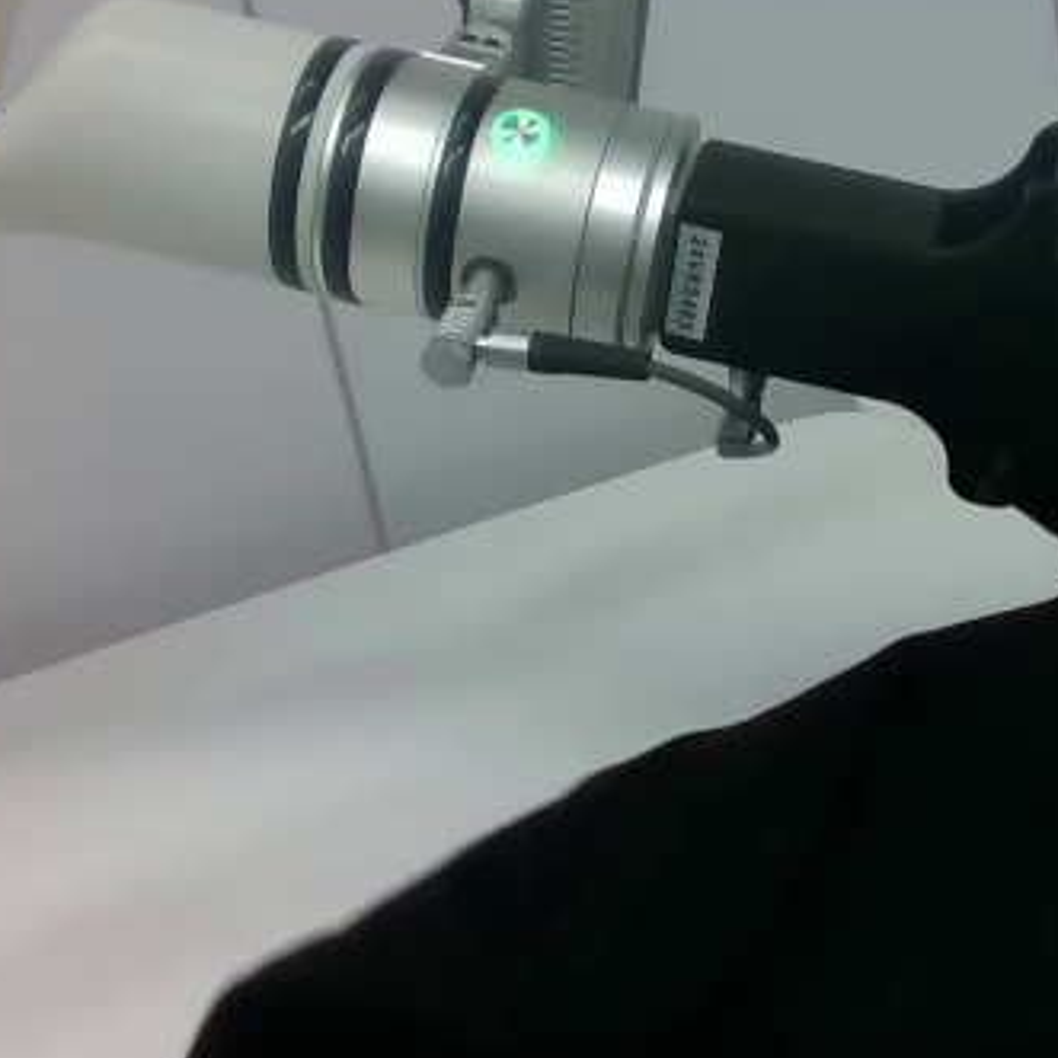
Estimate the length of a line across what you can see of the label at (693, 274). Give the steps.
True size ~ 2.7 cm
Opposite edges: (683, 338), (701, 228)
Size in pixels = sqrt((701 - 683)**2 + (338 - 228)**2) = 111 px
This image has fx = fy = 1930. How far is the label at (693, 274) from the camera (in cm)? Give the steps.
Distance from the camera = focal length * true size / size in pixels = 1930 * 2.7 / 111 = 46.9 cm
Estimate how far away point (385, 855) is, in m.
0.56
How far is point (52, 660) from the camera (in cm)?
82.5
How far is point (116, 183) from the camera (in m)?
0.47
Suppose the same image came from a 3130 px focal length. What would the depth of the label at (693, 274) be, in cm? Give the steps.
Distance from the camera = focal length * true size / size in pixels = 3130 * 2.7 / 111 = 76.1 cm
